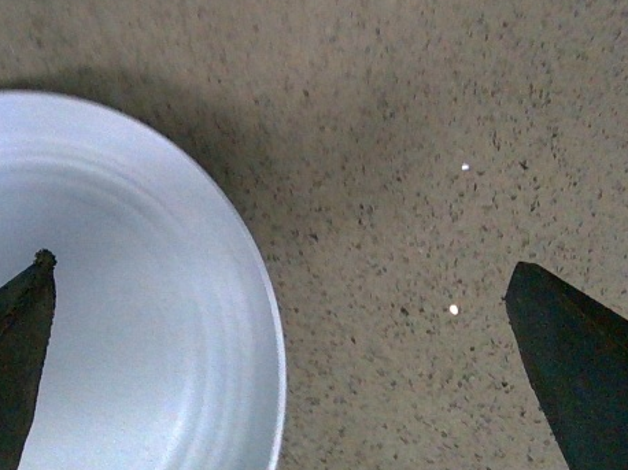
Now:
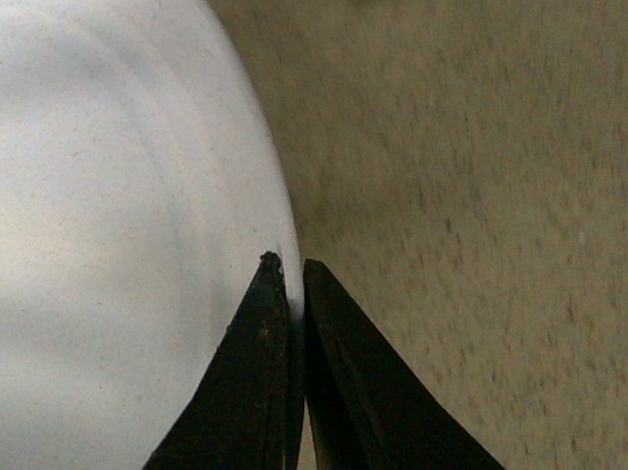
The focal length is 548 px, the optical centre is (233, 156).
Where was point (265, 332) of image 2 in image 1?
on the gripper
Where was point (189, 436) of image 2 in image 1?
on the gripper
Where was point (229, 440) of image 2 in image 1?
on the gripper
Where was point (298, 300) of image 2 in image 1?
on the gripper
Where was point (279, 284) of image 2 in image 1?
on the gripper
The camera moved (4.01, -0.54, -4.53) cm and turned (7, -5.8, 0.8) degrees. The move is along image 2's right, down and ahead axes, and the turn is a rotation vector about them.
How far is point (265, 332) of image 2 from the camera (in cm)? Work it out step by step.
Same point in image 1: it moves with the camera, so can't triangulate
Depth by eye ≈ 7.9 cm
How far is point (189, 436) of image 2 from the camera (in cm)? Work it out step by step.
Same point in image 1: it moves with the camera, so can't triangulate
Depth by eye ≈ 6.2 cm
